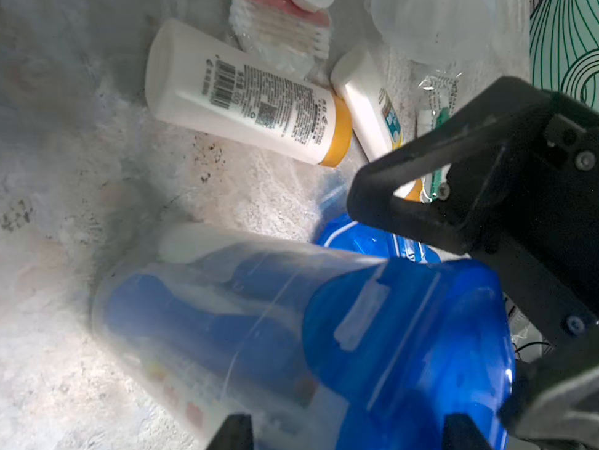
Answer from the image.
I'm about to grab the gold-capped white bottle. How wide is it? A rough figure will do.
Answer: Approx. 37 mm
Whats the length of the gold-capped white bottle
A rough figure will do.
Answer: Approx. 117 mm
From this vantage point, how far off is the gold-capped white bottle? A rough figure will do.
Answer: Approx. 190 mm
